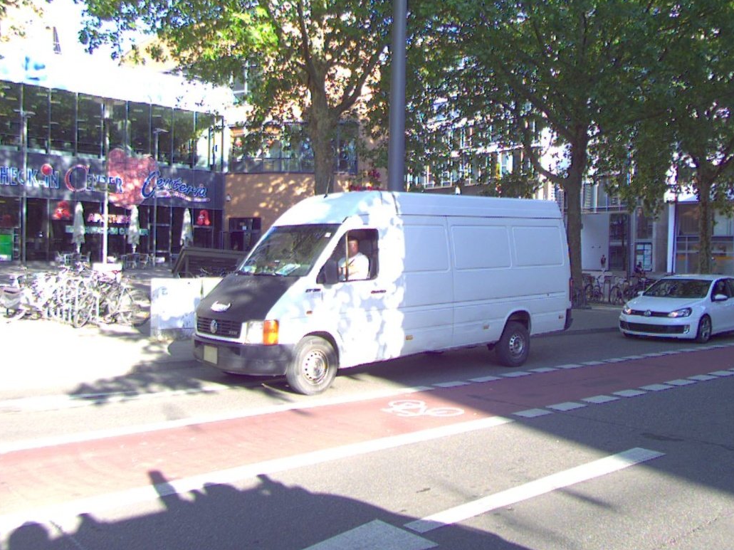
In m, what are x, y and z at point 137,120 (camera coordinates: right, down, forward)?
(-16.24, -10.52, 49.03)

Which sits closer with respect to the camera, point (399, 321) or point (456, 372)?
point (399, 321)

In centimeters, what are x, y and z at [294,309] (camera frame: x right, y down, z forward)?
(-85, 38, 815)

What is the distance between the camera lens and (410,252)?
373 inches

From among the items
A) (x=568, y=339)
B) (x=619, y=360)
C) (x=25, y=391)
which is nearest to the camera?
(x=25, y=391)

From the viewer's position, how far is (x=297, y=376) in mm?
8218

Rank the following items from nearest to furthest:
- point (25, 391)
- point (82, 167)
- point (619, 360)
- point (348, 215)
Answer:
point (25, 391) → point (348, 215) → point (619, 360) → point (82, 167)

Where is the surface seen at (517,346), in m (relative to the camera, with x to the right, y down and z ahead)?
(2.30, 1.06, 11.06)

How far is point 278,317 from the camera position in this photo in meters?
8.03

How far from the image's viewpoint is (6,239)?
123 feet

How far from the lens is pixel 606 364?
36.2 ft

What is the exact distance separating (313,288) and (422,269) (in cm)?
189

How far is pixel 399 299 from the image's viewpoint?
30.4 feet

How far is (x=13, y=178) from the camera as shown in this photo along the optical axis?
37.5 m

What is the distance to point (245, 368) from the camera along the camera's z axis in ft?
27.0

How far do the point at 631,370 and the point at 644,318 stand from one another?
17.9ft

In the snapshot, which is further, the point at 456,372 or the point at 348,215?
the point at 456,372

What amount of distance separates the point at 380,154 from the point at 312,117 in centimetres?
216

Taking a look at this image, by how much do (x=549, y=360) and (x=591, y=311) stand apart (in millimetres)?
10751

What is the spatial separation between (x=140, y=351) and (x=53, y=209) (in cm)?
3226

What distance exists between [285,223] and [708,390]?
5.62 metres

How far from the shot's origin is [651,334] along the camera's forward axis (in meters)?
16.7
